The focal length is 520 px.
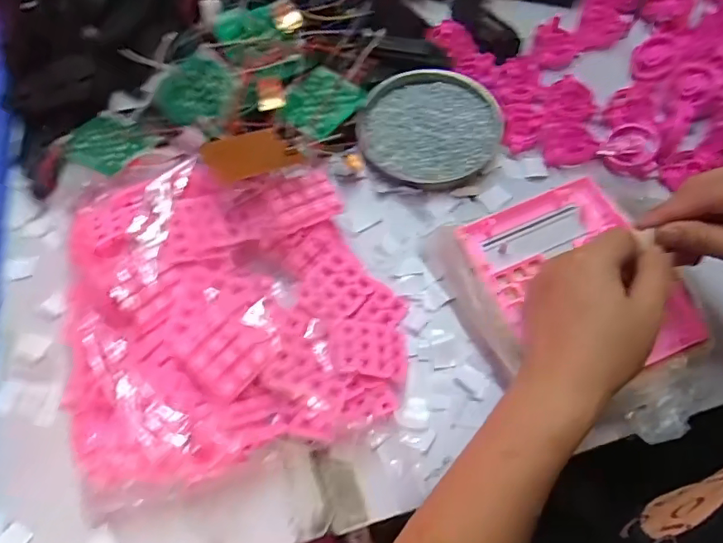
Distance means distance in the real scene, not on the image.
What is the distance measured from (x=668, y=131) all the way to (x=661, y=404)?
0.258 m

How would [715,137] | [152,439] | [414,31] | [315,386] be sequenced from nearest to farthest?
1. [152,439]
2. [315,386]
3. [715,137]
4. [414,31]

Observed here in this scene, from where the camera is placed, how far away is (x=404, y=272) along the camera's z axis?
1.558 ft

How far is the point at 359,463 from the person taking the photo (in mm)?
404

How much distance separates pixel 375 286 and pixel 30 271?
0.326 m

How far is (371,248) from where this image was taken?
48.9 cm

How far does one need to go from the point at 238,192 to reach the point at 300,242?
0.069 metres

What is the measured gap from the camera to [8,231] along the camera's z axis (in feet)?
1.646

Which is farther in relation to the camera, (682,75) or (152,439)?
(682,75)

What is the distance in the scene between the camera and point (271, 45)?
1.657 feet

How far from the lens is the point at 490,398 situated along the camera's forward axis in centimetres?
42.1

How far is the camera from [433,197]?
49.6 cm

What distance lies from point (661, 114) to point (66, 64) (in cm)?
59.4

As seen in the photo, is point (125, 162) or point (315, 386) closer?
point (315, 386)

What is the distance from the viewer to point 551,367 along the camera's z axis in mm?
306

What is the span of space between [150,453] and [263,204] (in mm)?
212

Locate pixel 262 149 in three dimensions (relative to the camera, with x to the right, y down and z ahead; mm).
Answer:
(-92, -114, 489)

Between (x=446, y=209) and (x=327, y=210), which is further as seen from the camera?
(x=446, y=209)

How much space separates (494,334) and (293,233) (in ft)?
0.613

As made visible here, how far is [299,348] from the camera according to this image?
1.319 feet

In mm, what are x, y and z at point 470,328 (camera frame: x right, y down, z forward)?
(93, 48, 446)

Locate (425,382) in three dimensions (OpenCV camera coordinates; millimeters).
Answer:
(53, 91, 431)

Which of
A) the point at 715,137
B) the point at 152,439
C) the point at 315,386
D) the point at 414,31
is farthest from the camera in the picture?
the point at 414,31
